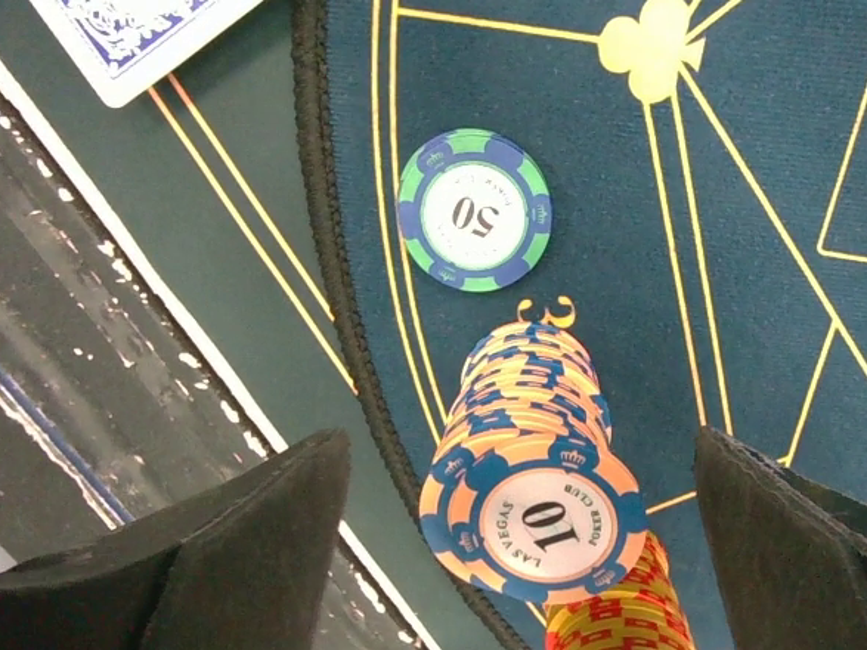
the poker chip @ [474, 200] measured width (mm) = 40
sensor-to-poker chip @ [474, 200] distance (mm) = 163
